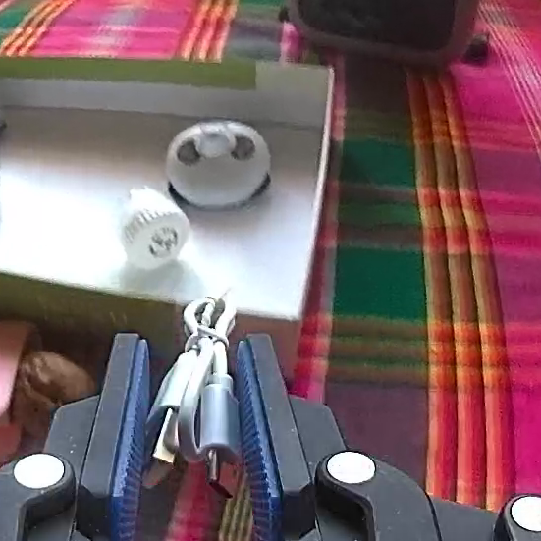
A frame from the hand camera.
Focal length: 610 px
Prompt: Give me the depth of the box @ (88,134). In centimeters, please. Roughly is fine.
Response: 31 centimeters

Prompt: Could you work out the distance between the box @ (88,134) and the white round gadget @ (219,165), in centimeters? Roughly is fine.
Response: 9 centimeters

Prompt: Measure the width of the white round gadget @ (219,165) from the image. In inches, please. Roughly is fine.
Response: 2 inches

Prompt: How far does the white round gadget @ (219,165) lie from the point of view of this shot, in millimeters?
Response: 257 millimeters

